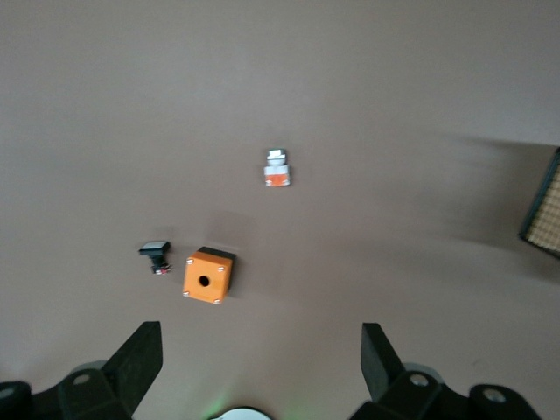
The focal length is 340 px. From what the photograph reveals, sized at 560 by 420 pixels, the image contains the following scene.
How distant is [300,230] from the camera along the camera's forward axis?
2.044ft

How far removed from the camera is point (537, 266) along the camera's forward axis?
57.5 cm

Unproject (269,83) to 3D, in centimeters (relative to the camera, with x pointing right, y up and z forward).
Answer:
(-2.2, 22.1, 57.4)

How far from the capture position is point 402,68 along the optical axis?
0.539m

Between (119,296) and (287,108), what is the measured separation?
51.8 cm

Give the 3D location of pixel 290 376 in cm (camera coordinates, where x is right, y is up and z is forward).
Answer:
(1.5, -33.5, 69.4)

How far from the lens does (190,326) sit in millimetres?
703

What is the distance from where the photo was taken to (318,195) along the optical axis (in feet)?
1.983

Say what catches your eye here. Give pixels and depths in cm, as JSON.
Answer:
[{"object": "orange box", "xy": [207, 276], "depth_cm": 60.0}]

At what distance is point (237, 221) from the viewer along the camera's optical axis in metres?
0.637

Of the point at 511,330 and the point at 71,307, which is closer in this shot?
the point at 511,330

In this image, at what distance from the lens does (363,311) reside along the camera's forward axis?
0.639 meters

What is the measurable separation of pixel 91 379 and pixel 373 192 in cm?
53.8

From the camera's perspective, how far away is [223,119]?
0.599 m

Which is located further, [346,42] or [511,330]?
[511,330]

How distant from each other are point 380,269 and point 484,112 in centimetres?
31.1

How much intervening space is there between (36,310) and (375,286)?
739mm
